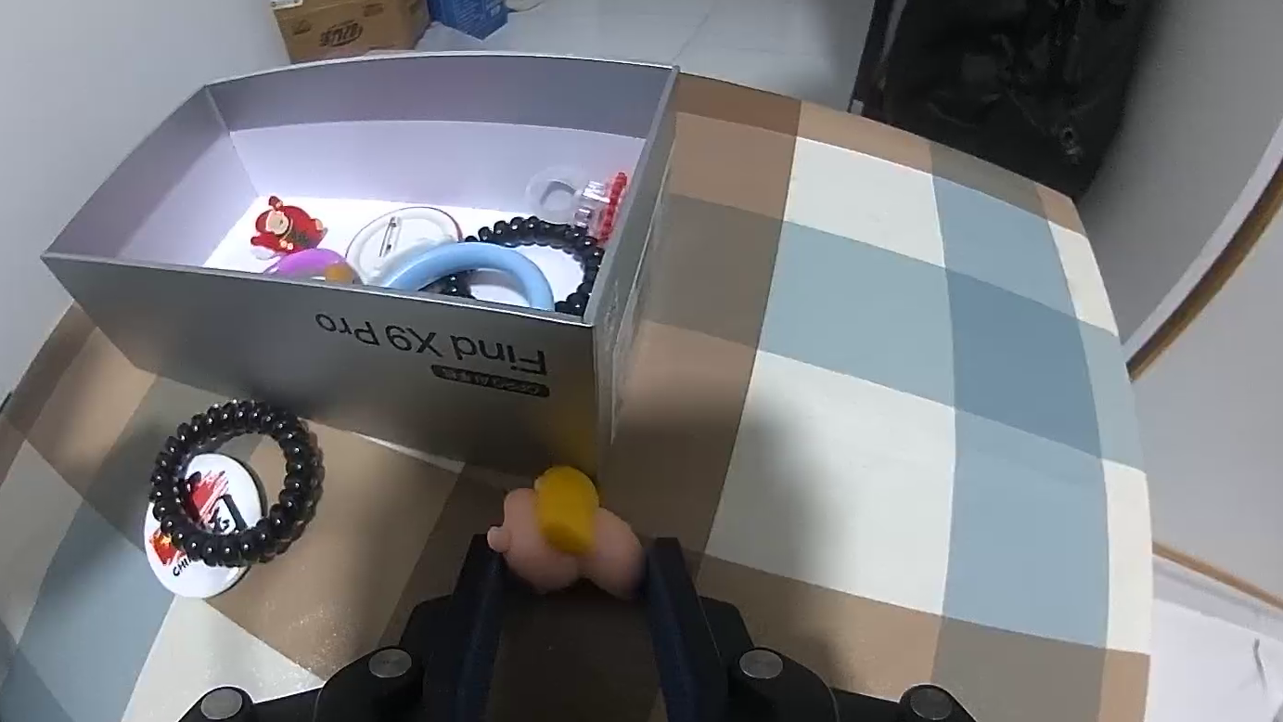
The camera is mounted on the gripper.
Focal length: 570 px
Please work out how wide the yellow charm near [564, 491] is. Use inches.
0.5 inches wide.
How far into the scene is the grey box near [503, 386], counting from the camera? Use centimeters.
It's roughly 10.6 centimeters from the lens.
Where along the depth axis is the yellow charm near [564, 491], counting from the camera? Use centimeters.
That's 11.2 centimeters.
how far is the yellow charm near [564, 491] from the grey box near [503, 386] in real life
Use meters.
0.024 meters
